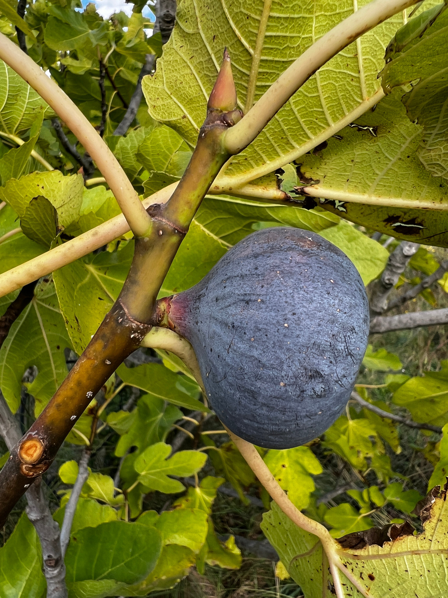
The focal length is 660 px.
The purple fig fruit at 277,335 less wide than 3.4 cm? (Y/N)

N

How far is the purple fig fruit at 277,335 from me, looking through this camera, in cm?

13.9 cm

